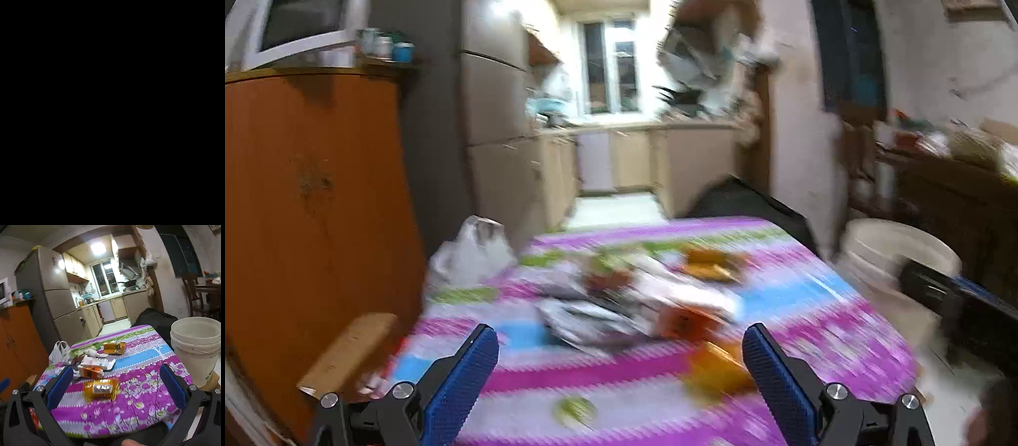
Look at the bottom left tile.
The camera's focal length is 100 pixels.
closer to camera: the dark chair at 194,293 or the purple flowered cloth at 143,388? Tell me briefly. The purple flowered cloth is nearer.
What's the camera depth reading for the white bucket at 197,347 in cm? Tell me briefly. It's about 23.3 centimeters away.
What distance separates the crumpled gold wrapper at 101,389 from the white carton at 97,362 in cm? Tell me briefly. Estimated: 14.8 centimeters.
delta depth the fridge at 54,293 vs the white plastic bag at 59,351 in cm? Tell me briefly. Roughly 17.4 centimeters.
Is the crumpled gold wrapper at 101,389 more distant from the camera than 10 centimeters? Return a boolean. True
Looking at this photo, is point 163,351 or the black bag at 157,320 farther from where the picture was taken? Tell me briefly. The black bag at 157,320, it's more distant.
